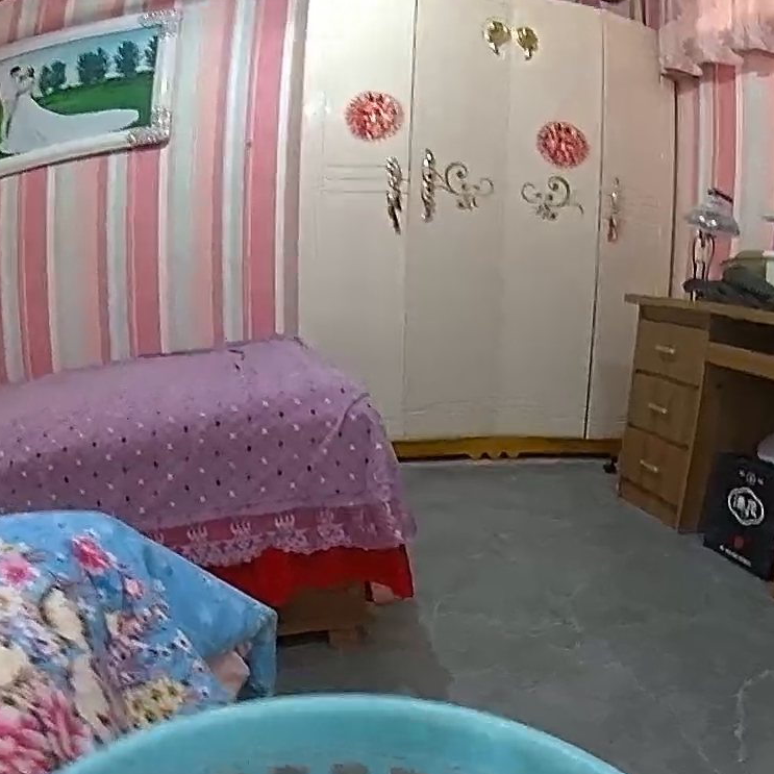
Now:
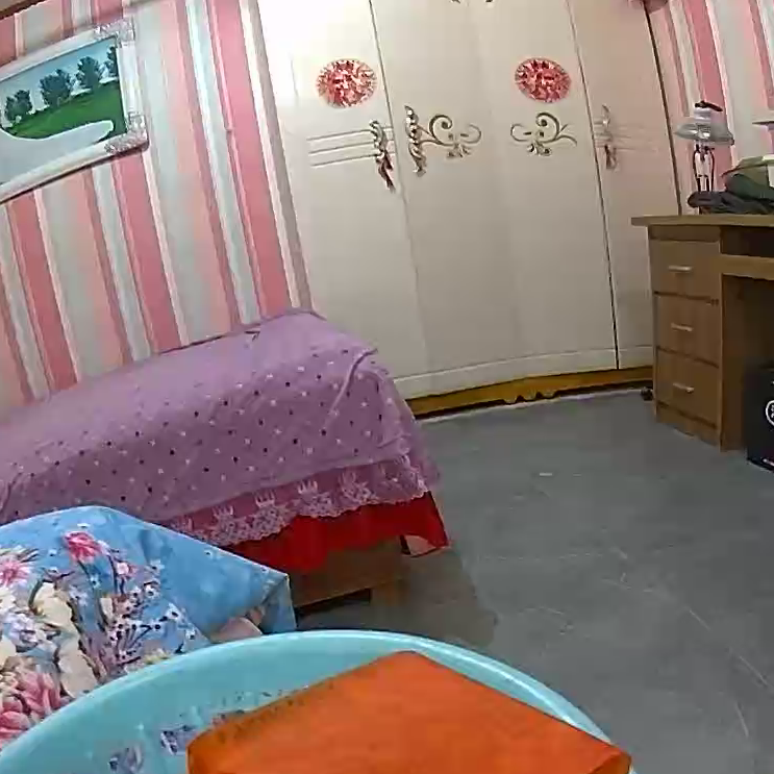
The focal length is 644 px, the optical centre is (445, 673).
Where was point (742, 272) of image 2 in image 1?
[726, 362]
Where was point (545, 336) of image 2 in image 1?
[519, 398]
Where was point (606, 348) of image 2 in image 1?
[576, 416]
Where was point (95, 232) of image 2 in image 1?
[98, 222]
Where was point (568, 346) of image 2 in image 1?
[540, 410]
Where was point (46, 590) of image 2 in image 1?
[56, 597]
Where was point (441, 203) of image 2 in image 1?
[442, 251]
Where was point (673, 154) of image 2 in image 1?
[674, 236]
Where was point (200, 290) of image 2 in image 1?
[190, 299]
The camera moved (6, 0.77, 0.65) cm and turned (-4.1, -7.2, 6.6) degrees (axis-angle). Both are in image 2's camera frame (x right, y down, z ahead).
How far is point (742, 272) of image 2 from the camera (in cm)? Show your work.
In image 1: (726, 362)
Lens distortion: too large to triangulate
Depth ≈ 133.7 cm
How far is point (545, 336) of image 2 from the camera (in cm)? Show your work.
In image 1: (519, 398)
Lens distortion: too large to triangulate
Depth ≈ 228.1 cm
